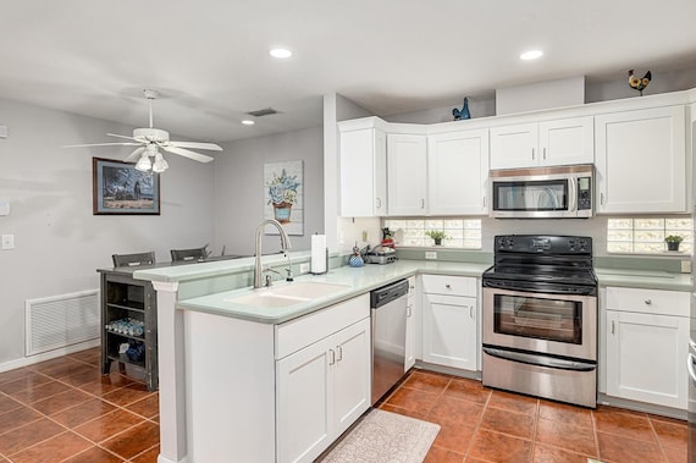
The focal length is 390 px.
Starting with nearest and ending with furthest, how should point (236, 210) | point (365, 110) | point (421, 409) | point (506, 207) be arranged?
1. point (421, 409)
2. point (506, 207)
3. point (365, 110)
4. point (236, 210)

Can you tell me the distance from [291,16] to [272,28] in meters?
0.19

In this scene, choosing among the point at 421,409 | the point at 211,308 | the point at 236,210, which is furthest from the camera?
the point at 236,210

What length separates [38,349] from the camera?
3.90 m

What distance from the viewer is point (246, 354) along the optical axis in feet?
6.40

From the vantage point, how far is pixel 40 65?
2879 mm

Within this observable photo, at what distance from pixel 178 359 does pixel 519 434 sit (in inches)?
84.7

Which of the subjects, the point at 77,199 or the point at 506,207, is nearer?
the point at 506,207

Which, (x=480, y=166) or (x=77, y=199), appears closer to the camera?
(x=480, y=166)

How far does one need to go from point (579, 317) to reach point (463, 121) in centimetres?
190

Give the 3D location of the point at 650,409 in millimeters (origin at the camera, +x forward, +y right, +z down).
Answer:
(2829, 2138, 1260)

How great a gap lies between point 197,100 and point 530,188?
10.5 ft

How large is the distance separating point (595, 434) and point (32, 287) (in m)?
4.93

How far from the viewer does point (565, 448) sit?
2.41 m

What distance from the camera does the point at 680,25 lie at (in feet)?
7.74

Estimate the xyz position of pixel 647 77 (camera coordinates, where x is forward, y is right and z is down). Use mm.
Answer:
(3008, 2300, -1183)

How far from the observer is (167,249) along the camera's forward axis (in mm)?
5288

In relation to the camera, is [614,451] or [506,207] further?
[506,207]

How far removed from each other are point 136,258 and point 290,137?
2.45 meters

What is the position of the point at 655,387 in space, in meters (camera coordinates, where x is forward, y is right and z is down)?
(2.77, 2.13, 1.08)

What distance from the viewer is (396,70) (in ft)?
10.1

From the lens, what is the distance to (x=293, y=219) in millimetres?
5288

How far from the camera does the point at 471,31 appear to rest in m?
2.44
